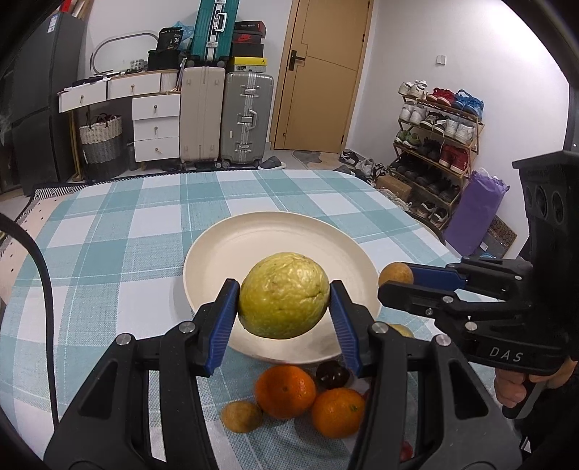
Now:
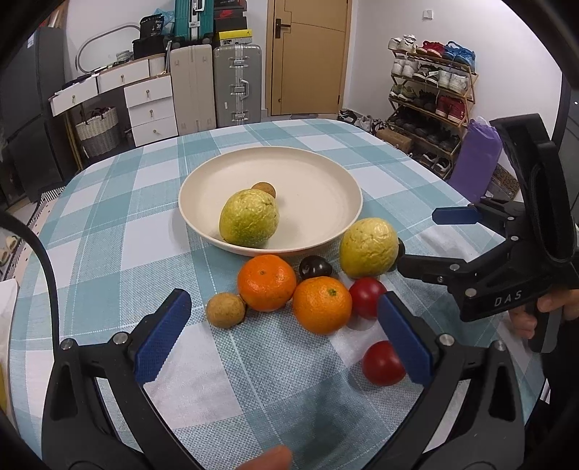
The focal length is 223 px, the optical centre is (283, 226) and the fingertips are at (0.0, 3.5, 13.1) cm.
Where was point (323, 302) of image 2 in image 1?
[344, 417]
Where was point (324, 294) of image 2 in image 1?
[345, 410]
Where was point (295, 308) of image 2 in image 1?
[314, 418]
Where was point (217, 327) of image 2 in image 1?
[233, 432]
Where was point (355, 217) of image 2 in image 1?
[375, 314]
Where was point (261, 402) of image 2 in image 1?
out of view
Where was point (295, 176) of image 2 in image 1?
[309, 248]
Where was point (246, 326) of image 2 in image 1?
[261, 429]
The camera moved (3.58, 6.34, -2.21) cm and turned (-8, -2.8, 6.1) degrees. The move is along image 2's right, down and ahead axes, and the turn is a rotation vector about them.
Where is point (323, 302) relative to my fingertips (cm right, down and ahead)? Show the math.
Same point in image 1: (344, 417)
Lens distortion: too large to triangulate
Depth ≈ 15.2 cm
Right of the camera ≈ 2.9 cm
Down from the camera ≈ 5.5 cm
Offset = (right, down, depth) − fingertips = (2.9, 5.5, 15.2) − (0.0, 3.5, 13.1) = (2.9, 2.0, 2.1) cm
If I closed now, would that point be between the fingertips? no
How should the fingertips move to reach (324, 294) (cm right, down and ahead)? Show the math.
Same point in image 1: (345, 410)
Lens distortion: too large to triangulate
Depth ≈ 15.6 cm
Right of the camera ≈ 3.0 cm
Down from the camera ≈ 5.0 cm
Offset = (right, down, depth) − fingertips = (3.0, 5.0, 15.6) − (0.0, 3.5, 13.1) = (3.0, 1.5, 2.5) cm
If I closed now, would that point be between the fingertips? no
